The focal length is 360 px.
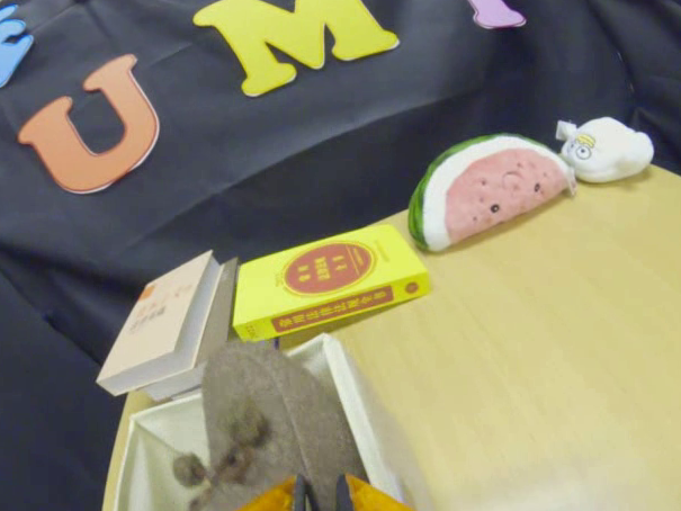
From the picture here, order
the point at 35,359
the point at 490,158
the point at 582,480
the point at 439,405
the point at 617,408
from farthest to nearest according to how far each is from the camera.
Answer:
the point at 35,359 → the point at 490,158 → the point at 439,405 → the point at 617,408 → the point at 582,480

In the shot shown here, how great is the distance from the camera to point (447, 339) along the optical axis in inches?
15.51

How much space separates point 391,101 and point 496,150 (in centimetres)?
31.8

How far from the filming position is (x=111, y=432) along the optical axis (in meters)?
0.74

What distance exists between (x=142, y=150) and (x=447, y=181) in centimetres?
61.5

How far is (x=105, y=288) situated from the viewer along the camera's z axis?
78.6 cm

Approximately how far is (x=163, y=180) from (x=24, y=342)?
0.59m

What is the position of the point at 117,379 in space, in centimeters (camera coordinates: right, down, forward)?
(-31.5, 18.5, 40.9)

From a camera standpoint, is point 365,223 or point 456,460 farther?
point 365,223

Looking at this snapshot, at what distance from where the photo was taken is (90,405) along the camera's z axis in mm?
730

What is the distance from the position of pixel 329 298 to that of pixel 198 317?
0.19 meters

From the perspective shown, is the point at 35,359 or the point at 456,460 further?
the point at 35,359

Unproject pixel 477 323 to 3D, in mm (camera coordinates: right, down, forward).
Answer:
(162, 86, 398)

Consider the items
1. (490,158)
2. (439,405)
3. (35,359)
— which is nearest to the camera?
(439,405)

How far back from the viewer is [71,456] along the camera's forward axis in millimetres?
589

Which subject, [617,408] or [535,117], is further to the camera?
[535,117]

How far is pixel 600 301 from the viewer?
1.133ft

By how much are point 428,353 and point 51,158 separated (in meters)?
0.91

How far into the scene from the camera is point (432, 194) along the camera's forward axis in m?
0.53

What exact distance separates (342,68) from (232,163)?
0.34 m

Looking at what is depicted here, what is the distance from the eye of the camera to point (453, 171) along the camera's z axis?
0.52 meters

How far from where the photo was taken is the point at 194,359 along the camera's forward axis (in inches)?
16.43

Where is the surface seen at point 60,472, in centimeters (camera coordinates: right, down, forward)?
(-71.6, 57.3, 53.0)
